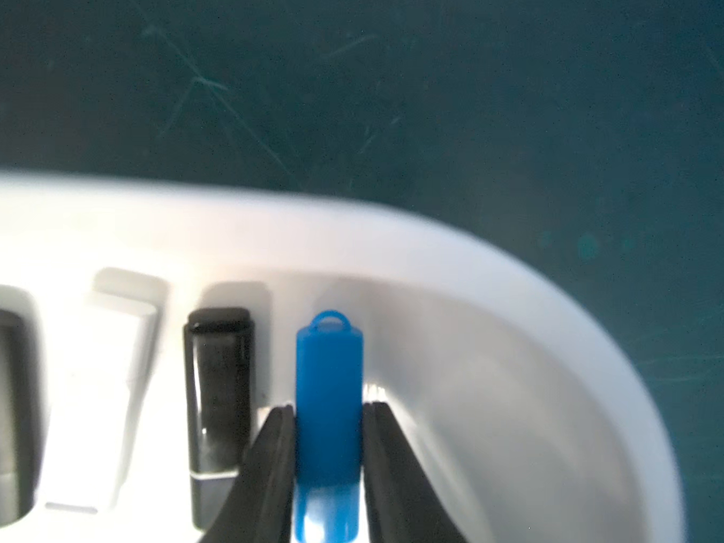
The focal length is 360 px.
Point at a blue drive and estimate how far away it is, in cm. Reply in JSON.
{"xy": [329, 342], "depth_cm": 8.4}
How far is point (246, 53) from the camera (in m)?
0.090
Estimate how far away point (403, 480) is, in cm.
6.7
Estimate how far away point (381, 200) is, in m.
0.099
